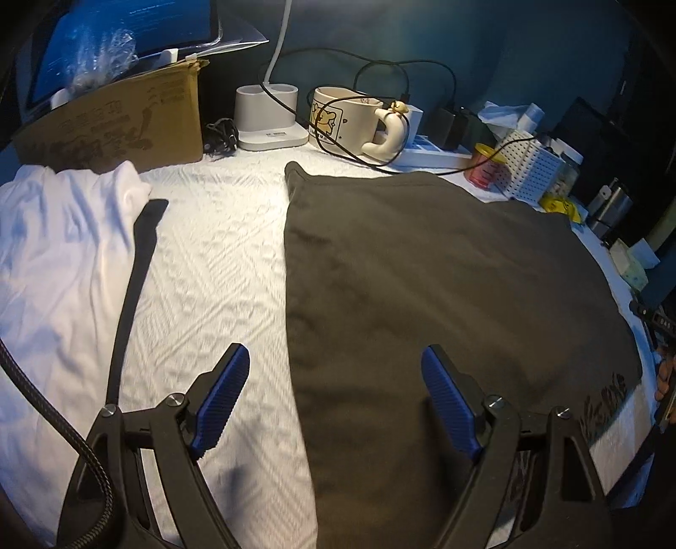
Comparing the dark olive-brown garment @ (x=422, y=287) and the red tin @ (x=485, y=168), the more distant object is the red tin.
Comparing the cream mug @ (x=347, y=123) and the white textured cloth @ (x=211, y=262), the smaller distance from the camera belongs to the white textured cloth.
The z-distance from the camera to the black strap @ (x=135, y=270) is 15.6 centimetres.
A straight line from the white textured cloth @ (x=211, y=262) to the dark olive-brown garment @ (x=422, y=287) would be 16.3 centimetres long.
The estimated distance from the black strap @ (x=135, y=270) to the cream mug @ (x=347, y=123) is 28.7 centimetres.
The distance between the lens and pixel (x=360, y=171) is 30.0 centimetres.
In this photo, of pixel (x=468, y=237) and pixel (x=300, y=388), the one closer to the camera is pixel (x=300, y=388).
